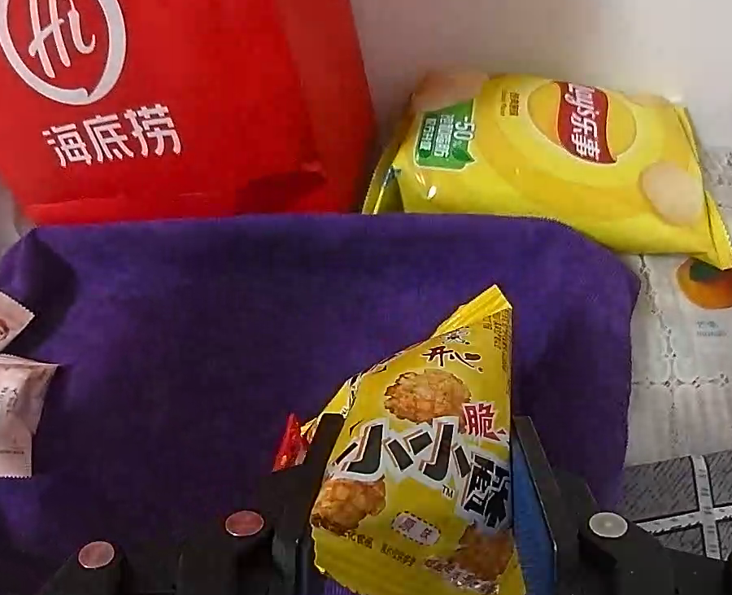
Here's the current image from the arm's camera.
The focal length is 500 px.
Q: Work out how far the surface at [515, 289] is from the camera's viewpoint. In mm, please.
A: 209 mm
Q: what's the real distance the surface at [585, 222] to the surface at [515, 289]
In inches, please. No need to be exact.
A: 2 in
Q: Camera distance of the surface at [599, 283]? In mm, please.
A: 190 mm
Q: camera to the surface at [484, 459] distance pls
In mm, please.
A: 94 mm
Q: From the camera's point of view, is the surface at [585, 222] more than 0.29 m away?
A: nope
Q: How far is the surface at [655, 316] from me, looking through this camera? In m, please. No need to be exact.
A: 0.21 m
